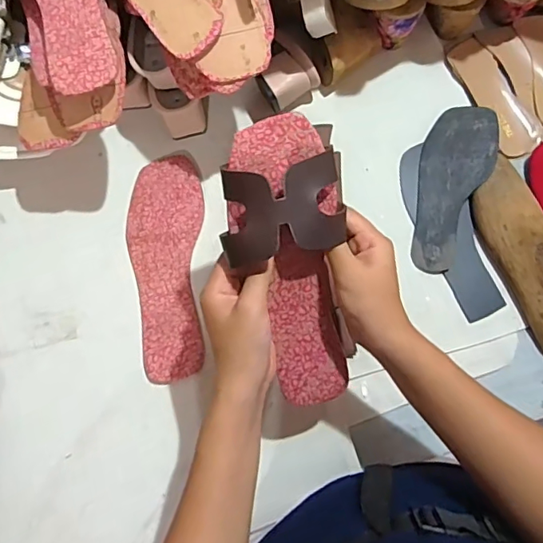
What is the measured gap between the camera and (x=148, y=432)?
1.808 ft

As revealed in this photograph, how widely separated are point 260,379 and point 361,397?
7.37 inches

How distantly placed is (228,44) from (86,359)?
351mm

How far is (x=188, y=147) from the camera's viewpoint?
2.075 feet

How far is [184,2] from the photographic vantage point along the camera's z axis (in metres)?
0.436

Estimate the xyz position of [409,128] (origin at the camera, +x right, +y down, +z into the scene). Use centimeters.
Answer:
(17.5, -18.3, 60.2)

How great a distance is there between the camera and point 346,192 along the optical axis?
1.908 feet

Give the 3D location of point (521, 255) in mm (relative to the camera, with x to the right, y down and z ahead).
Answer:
(270, -22, 530)

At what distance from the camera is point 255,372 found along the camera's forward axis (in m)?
0.393

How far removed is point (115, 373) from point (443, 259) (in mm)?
366

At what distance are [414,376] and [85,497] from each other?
0.339 meters

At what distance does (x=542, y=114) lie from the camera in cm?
59.7

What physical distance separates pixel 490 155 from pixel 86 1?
1.503 feet

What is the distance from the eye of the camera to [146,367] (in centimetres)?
56.0

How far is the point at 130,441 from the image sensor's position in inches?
21.70

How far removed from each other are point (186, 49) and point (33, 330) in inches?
13.10

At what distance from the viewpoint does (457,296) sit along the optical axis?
56.3 cm

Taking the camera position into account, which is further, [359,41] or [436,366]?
[359,41]

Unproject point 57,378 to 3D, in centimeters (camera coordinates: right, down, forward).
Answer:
(-21.0, 9.7, 56.6)
